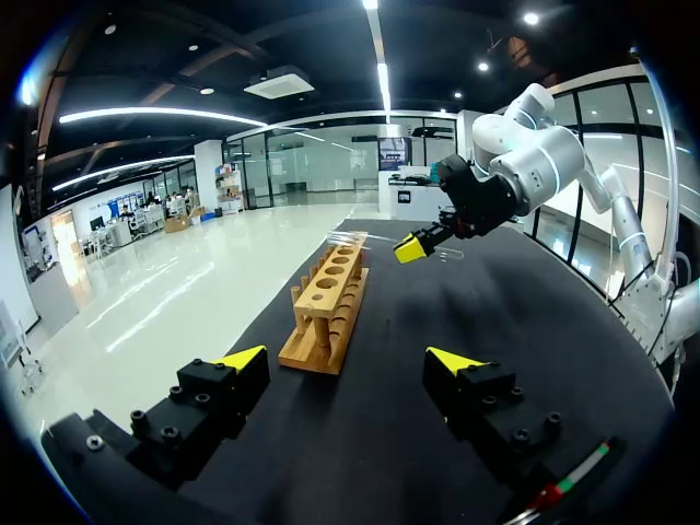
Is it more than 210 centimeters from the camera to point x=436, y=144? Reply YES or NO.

YES.

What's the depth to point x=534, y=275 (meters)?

0.408 meters.

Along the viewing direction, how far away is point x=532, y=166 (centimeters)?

23.7 centimeters.

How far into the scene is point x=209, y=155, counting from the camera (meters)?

4.944 meters.

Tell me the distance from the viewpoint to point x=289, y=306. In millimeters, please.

361 millimeters.

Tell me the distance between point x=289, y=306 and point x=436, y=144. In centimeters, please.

565.3 centimeters.

